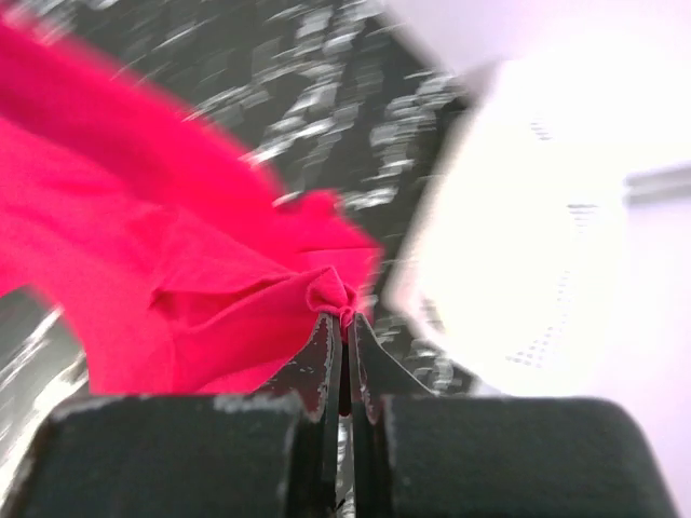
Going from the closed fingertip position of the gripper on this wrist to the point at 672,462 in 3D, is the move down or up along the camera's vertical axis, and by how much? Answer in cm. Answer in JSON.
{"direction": "down", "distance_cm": 17.4}

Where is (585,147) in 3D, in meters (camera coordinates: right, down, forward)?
(0.315, -0.156, 0.560)

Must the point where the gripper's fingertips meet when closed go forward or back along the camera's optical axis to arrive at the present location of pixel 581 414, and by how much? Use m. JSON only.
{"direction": "back", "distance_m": 0.116}

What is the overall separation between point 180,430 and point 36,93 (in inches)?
16.05

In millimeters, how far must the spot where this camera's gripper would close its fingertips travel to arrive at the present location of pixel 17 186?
289

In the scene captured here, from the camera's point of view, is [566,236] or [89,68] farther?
[566,236]

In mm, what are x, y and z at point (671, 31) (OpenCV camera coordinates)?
(304, -219, 396)

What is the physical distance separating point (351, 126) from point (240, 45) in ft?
0.475

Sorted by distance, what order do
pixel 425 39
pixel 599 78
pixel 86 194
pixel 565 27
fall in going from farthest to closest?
pixel 425 39 → pixel 599 78 → pixel 565 27 → pixel 86 194

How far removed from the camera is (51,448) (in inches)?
1.25

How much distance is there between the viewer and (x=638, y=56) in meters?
0.429

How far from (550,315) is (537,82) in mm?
292

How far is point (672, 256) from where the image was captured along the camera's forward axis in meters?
0.501

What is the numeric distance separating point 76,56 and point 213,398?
0.429 m

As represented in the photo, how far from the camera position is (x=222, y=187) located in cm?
40.4

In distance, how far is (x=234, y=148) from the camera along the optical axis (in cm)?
41.9

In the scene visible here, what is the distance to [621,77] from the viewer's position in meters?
0.457

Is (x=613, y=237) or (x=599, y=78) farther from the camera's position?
(x=613, y=237)

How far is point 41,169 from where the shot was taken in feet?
1.029

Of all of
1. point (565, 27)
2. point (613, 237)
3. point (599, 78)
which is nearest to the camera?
point (565, 27)

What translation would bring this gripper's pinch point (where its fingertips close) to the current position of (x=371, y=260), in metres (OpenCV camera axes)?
(0.028, -0.023, 0.347)

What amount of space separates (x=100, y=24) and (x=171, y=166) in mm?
134

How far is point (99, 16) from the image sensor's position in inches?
14.33

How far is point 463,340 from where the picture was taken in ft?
1.712

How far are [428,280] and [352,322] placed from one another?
38.7 cm

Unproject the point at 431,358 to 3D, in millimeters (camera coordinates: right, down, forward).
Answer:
(103, 121, 537)
